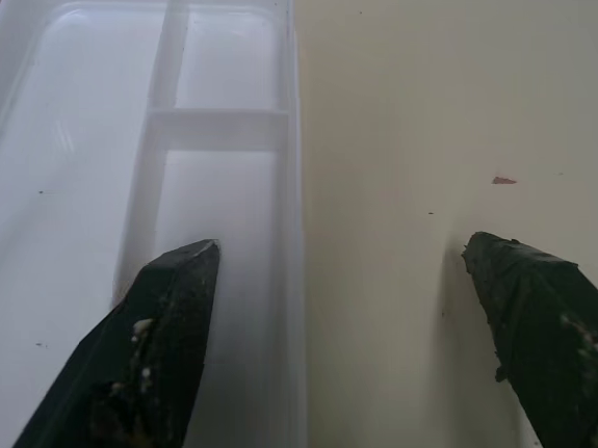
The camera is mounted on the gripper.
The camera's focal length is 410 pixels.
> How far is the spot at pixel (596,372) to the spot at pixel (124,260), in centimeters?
They're about 9.6 centimeters apart.
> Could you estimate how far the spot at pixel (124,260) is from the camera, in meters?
Maybe 0.100 meters.
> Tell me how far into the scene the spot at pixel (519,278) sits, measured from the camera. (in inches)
About 3.0 inches.
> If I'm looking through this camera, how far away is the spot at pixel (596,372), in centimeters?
5.9 centimeters from the camera.
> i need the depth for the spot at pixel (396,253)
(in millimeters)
Around 105 millimeters.
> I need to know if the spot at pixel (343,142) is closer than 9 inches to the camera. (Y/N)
Y
